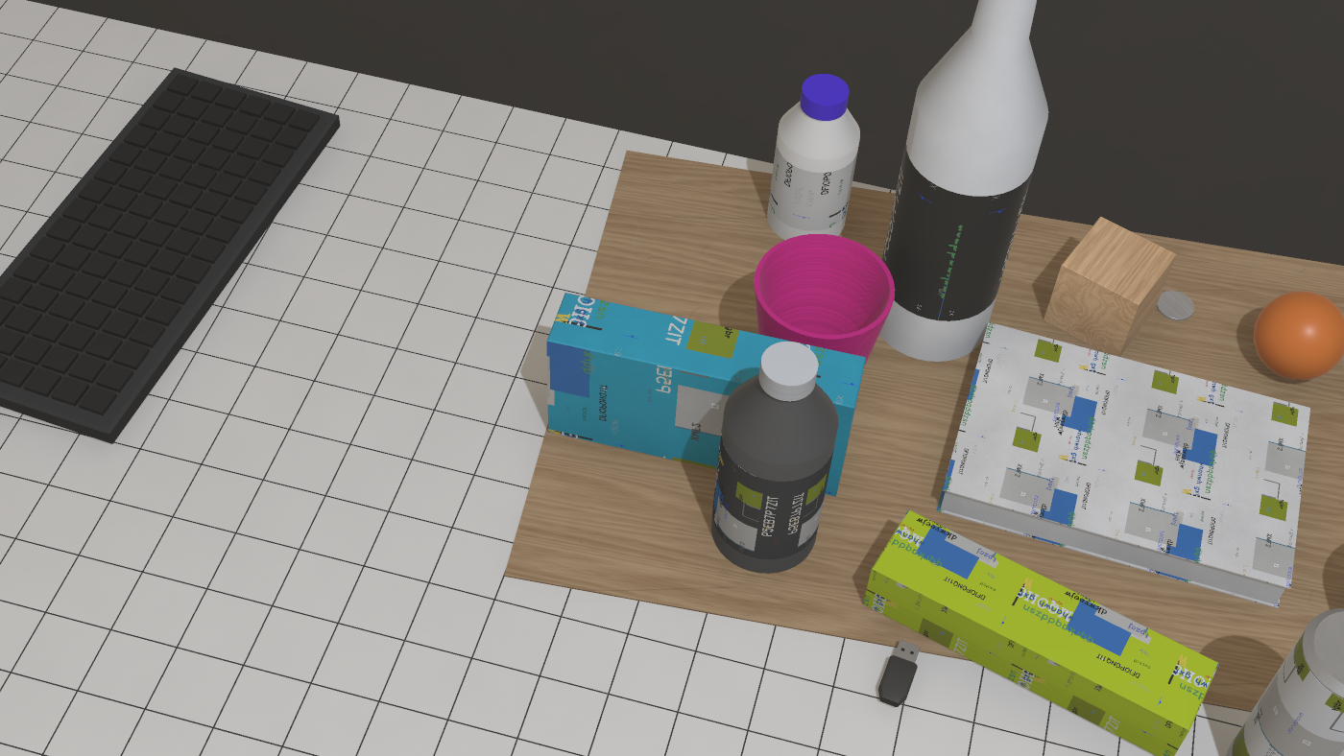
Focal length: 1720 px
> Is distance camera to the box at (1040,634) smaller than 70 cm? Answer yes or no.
no
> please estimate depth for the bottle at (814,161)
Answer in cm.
Its depth is about 110.4 cm.
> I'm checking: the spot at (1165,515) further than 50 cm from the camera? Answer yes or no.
yes
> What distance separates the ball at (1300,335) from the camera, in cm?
The depth is 107.0 cm.
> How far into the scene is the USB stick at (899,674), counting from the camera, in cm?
95.4 cm from the camera.
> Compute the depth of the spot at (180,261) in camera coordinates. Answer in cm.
Around 111.0 cm.
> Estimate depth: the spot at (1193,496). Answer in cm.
I'd say 102.2 cm.
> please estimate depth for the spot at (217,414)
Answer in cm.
Estimated at 105.6 cm.
